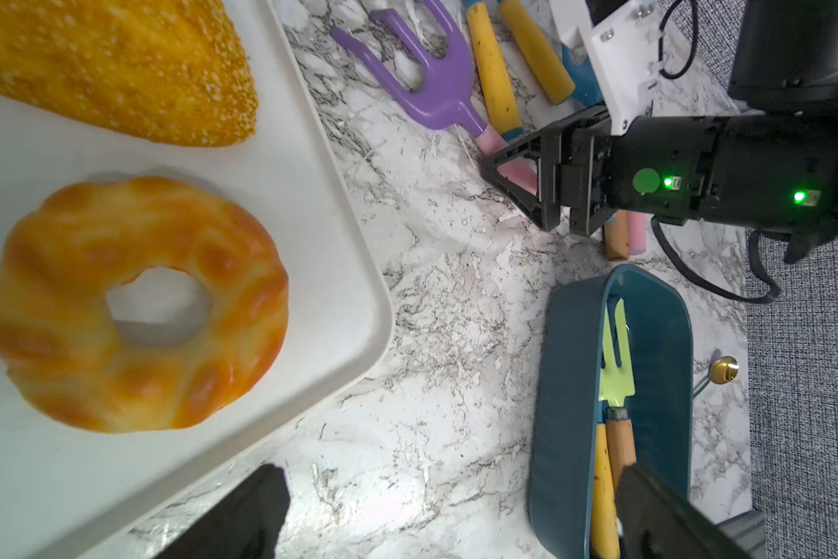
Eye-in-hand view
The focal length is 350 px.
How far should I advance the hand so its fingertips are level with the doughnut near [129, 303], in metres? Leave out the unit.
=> 0.075
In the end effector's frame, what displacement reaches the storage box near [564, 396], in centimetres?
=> right 9.5 / down 11.6 / forward 14.9
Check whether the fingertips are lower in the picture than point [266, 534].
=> no
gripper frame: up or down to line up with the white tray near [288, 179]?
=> up
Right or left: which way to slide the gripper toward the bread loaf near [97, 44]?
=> left
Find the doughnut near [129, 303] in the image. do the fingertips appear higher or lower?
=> lower
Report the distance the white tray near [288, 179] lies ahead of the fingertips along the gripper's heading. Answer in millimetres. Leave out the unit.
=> 143
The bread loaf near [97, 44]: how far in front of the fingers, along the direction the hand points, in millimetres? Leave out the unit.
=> 93
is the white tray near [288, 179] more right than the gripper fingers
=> no
